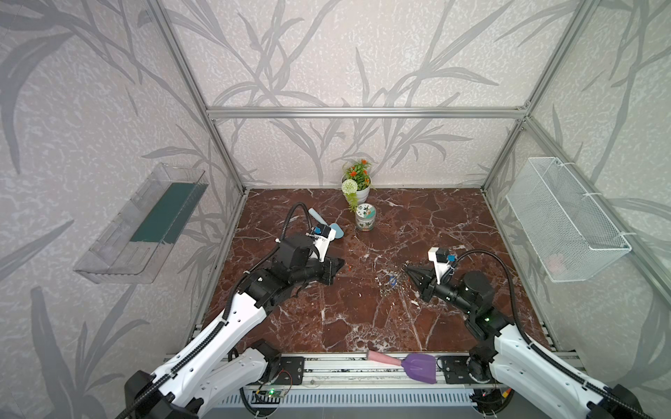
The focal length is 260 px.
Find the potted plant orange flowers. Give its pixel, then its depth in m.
(356, 181), 1.065 m
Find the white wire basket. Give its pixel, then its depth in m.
(571, 243), 0.783 m
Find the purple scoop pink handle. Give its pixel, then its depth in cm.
(421, 367), 75.3 cm
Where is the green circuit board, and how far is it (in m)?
(272, 396), 0.716 m
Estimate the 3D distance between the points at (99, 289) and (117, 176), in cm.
26.5
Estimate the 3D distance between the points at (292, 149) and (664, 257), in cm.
116.3
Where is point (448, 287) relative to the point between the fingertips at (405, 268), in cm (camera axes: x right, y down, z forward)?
9.9, 3.2, -8.1
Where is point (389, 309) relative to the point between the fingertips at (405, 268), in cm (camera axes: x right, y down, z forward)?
-3.0, 16.4, 10.9
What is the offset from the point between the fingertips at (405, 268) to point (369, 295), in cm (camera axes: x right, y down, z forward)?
-9.5, 12.6, 14.3
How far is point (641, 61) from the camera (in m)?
0.61
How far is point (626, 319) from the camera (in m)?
0.65
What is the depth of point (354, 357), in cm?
78.2
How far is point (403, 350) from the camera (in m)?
0.79
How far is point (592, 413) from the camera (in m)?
0.41
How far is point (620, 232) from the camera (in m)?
0.62
